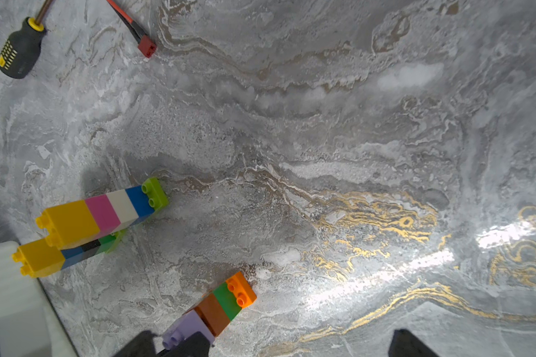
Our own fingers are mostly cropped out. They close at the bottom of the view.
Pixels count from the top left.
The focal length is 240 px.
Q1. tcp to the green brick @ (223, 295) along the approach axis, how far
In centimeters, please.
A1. 11.3

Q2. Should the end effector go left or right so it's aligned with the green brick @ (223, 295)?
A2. left

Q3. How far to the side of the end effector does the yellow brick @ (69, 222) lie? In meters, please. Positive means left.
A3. 0.179

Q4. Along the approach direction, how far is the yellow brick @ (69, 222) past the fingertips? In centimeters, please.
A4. 11.6

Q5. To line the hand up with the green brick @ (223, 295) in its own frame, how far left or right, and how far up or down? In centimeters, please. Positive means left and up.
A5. (5.3, -9.0)

